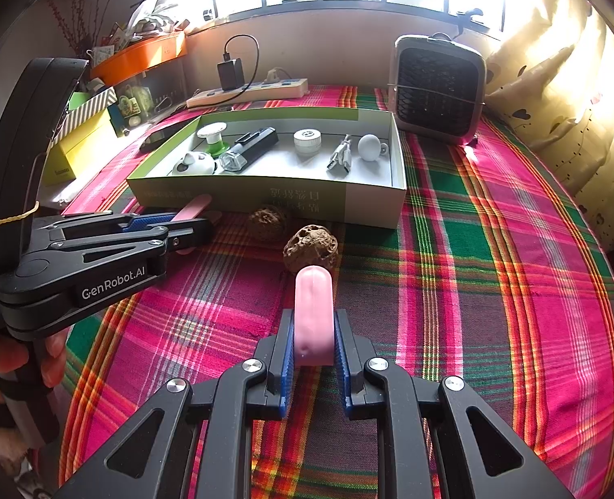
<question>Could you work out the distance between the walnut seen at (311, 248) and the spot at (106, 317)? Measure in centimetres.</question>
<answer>Approx. 15.7 cm</answer>
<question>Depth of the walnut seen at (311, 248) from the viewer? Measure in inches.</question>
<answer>Approx. 5.2 in</answer>
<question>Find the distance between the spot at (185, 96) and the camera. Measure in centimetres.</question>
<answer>Approx. 55.4 cm</answer>
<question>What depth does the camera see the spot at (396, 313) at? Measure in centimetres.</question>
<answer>Approx. 12.8 cm</answer>
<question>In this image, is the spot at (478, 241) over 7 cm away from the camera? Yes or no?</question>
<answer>Yes</answer>
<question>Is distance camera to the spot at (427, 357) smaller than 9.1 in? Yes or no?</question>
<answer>Yes</answer>
